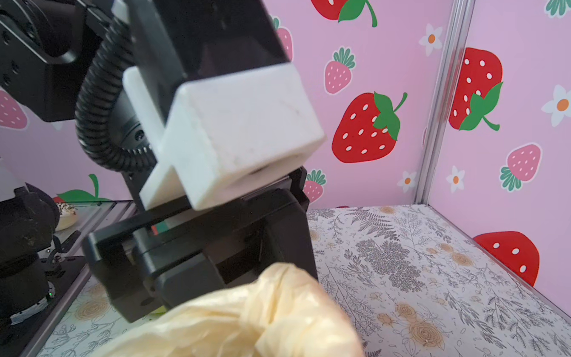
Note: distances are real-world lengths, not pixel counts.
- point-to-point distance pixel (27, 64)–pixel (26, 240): 27.5 cm
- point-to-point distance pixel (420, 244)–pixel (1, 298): 63.9 cm
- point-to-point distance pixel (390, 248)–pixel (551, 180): 30.1 cm
